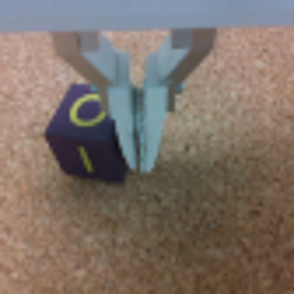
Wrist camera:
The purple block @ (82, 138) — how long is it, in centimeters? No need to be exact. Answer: 4cm
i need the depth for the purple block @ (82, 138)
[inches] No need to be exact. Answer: 6in
